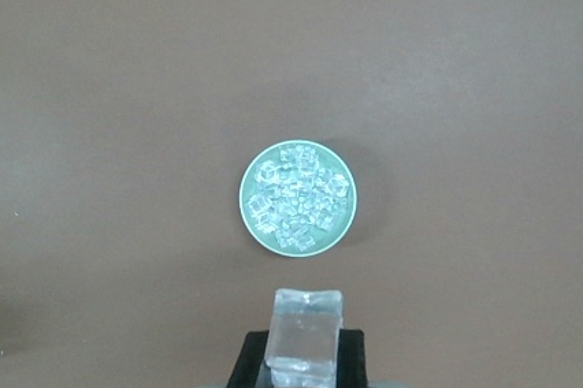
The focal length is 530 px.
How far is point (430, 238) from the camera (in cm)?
65.7
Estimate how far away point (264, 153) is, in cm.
61.3
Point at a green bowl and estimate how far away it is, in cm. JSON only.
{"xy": [330, 165], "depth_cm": 62.2}
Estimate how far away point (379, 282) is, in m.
0.660
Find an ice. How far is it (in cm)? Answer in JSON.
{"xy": [305, 316], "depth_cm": 15.8}
